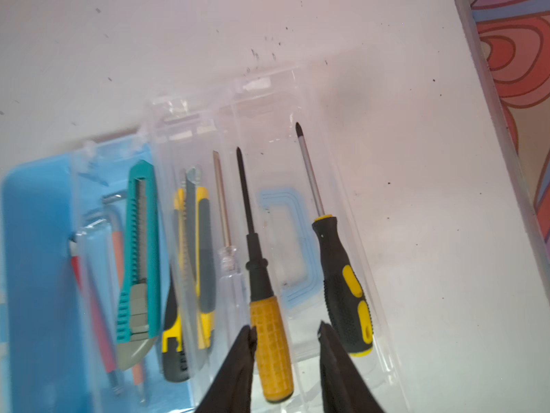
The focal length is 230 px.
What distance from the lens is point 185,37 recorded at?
343mm

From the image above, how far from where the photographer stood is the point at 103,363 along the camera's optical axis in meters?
0.265

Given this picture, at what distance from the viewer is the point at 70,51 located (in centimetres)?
34.7

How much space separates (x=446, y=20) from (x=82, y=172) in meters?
0.514

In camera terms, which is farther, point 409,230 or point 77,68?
point 77,68

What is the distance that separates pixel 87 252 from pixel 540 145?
0.607 meters

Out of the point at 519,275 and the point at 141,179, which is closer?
the point at 141,179

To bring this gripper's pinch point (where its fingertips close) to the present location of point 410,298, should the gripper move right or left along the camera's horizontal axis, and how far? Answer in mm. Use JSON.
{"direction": "right", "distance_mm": 157}

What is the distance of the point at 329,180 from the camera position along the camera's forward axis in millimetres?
293

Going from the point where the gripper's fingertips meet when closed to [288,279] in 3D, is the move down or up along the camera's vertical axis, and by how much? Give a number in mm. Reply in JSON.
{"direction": "down", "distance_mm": 31}

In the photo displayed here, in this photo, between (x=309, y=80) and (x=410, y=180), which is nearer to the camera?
(x=410, y=180)

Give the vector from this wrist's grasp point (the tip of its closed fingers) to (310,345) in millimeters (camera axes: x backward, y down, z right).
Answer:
(-165, 97, 39)

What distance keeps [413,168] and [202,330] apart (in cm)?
29.2

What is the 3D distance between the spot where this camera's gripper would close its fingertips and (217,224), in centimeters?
12.4

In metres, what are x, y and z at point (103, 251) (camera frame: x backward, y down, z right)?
(-0.288, 0.051, -0.208)

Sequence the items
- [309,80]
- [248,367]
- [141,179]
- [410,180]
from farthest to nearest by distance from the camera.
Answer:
[309,80] → [410,180] → [141,179] → [248,367]

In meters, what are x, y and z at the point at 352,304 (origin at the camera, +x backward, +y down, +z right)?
(-0.148, 0.059, 0.050)

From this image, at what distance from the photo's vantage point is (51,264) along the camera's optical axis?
0.847 ft

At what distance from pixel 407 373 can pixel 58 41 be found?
625 mm

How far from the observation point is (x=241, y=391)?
0.218 feet

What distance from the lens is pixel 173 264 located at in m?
0.195

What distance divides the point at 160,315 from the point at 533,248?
0.415 meters

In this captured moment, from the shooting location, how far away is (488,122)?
0.974 ft

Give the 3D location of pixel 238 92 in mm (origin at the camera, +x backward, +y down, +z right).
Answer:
(-323, -149, -51)

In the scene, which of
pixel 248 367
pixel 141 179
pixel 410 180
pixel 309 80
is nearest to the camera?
pixel 248 367

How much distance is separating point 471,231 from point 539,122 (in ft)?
0.597

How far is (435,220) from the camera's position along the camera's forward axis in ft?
0.911
